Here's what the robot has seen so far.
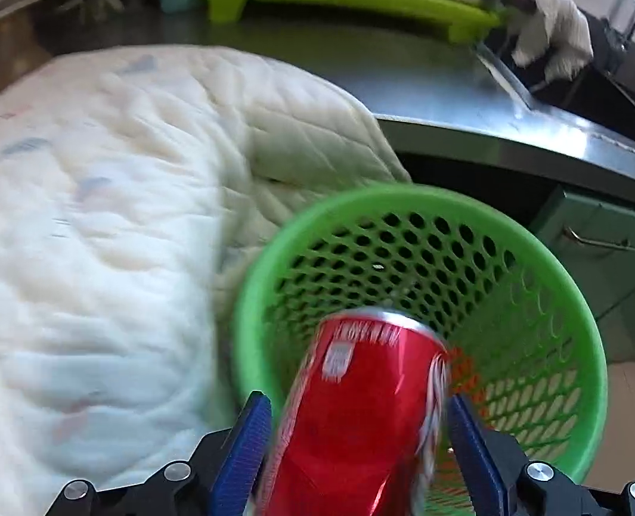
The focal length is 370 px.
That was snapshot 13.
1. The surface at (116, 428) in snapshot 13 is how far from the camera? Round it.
11 cm or so.
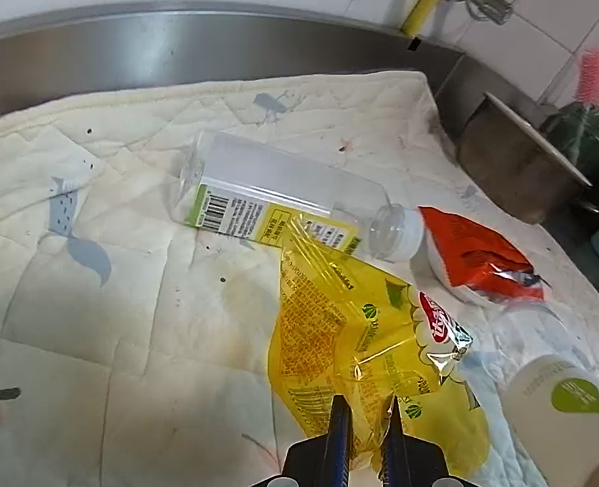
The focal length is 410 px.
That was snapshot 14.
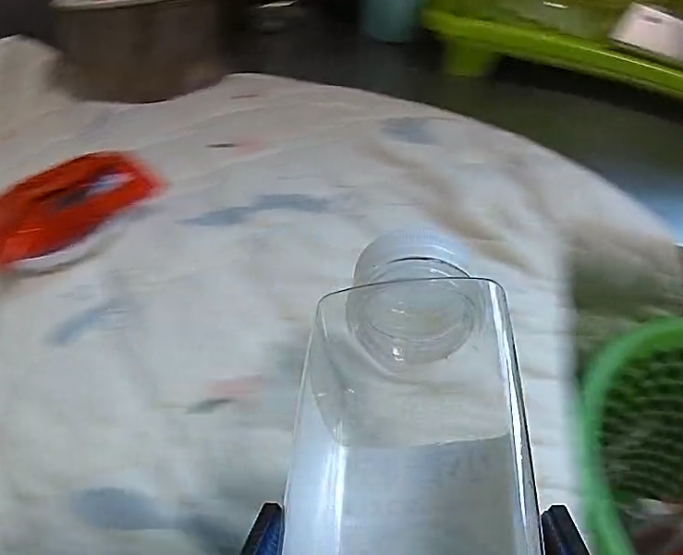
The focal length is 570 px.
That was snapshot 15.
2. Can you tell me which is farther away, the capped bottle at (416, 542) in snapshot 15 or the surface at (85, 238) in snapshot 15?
The surface at (85, 238) in snapshot 15 is further away.
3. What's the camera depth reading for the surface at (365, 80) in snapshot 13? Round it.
Roughly 28 cm.
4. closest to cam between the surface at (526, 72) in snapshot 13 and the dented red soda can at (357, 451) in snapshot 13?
The dented red soda can at (357, 451) in snapshot 13 is in front.
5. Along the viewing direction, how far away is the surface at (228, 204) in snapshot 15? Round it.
That's 35 cm.
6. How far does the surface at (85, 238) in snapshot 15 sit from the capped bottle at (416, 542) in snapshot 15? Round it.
It comes to 27 cm.
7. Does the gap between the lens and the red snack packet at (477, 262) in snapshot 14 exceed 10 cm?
Yes.
